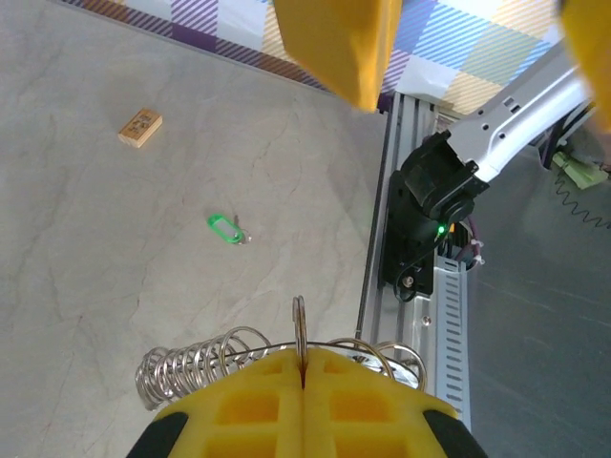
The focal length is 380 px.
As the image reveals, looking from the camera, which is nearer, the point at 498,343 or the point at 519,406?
the point at 519,406

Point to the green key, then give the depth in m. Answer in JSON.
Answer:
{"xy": [226, 228], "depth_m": 0.462}

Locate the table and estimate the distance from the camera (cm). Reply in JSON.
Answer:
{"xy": [115, 267], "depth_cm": 40.7}

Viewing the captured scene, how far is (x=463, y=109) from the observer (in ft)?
2.33

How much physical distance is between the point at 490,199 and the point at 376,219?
0.705ft

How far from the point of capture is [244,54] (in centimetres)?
72.5

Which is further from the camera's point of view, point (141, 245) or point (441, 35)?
point (441, 35)

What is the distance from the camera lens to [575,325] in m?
0.50

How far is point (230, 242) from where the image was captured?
45.5cm

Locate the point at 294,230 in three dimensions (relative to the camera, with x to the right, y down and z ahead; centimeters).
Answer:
(-0.7, 0.0, 48.4)

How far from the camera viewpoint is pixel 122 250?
0.42 m

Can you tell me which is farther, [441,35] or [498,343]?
[441,35]

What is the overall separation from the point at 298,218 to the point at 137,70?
1.186ft

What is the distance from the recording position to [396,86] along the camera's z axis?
0.70 meters

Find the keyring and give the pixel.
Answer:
(196, 367)

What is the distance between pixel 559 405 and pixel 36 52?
855mm

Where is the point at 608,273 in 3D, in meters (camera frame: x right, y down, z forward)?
(0.468, 0.065, 0.563)

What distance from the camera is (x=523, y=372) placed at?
0.44 meters

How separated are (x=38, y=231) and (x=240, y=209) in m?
0.23

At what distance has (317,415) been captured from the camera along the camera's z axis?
0.207ft

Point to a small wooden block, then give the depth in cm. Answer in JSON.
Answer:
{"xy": [140, 127], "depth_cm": 50.7}
